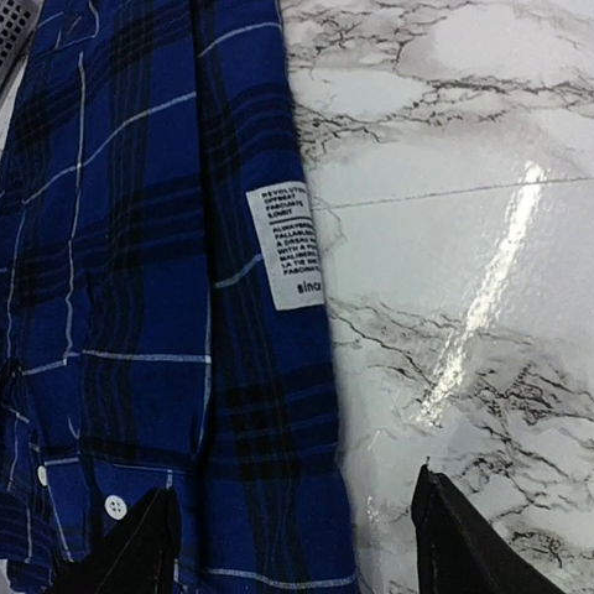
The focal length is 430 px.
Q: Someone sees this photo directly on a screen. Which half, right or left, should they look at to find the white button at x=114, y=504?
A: Left.
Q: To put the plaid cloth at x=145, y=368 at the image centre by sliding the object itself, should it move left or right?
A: Right.
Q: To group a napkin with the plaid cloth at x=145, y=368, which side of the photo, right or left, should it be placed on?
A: Left.
